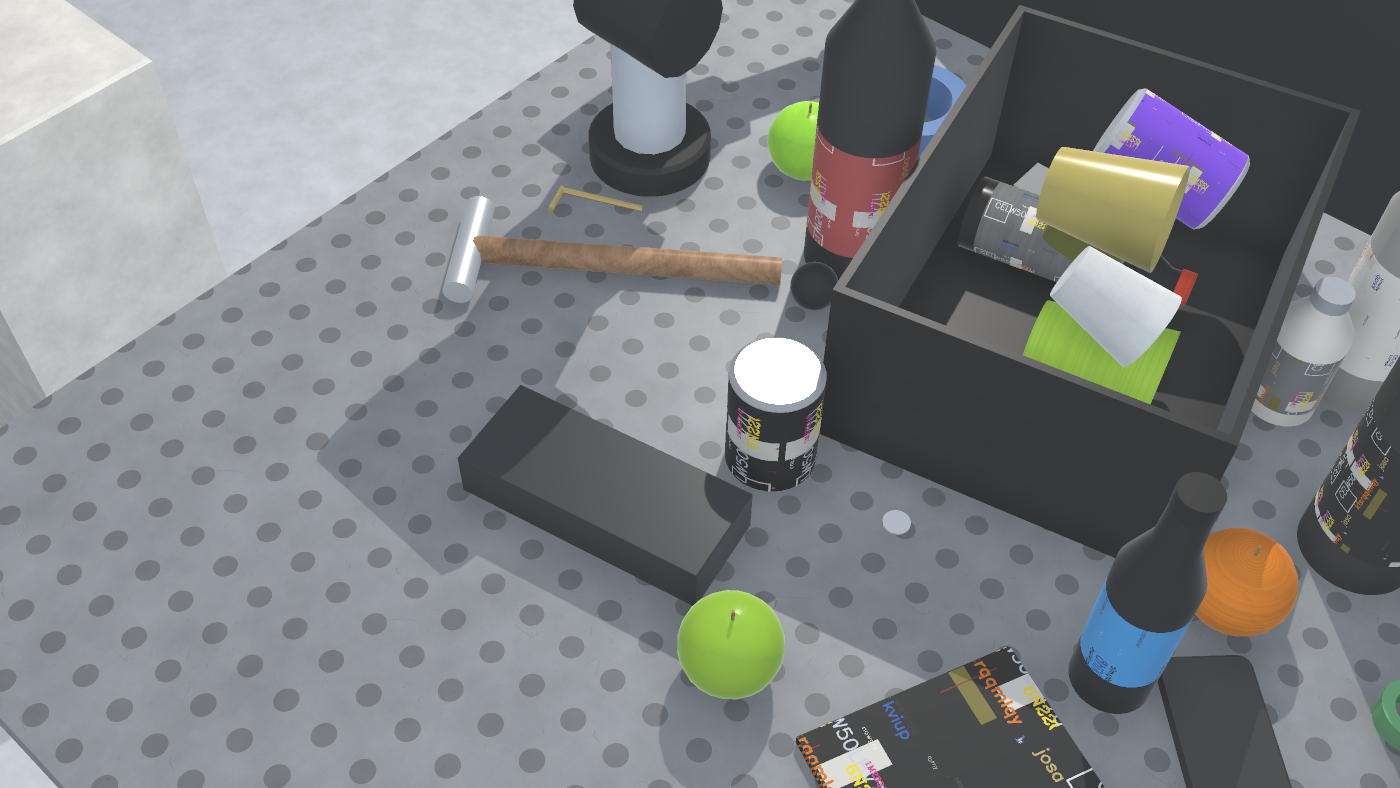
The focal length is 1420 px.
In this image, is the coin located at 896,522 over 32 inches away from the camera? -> Yes
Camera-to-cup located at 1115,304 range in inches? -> 41.9
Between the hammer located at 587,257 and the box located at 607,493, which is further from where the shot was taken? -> hammer
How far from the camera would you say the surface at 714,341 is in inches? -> 48.6
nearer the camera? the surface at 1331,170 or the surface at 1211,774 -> surface at 1211,774
